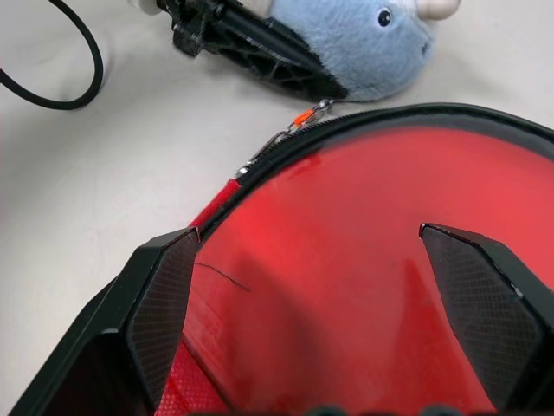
Determine the distance from the point at x=492, y=362 to the point at x=177, y=232.
[1] 81 mm
[2] 119 mm
=> 1
Check if the point at x=233, y=37 is closer to camera than the point at x=341, y=381.
[1] Yes
[2] No
=> 2
Relative to the point at x=492, y=362, how far back does the point at x=480, y=132 sit?
[1] 191 mm
[2] 131 mm
[3] 90 mm
=> 3
Looking at this photo, what's the depth of the point at x=246, y=358?
[1] 76 mm
[2] 111 mm
[3] 52 mm
[4] 36 mm
=> 2
I want to know how far the point at x=177, y=232 is from the camera.
[1] 199 mm
[2] 96 mm
[3] 412 mm
[4] 854 mm
=> 2
distance camera the point at x=197, y=383
[1] 68 mm
[2] 44 mm
[3] 157 mm
[4] 103 mm
=> 4
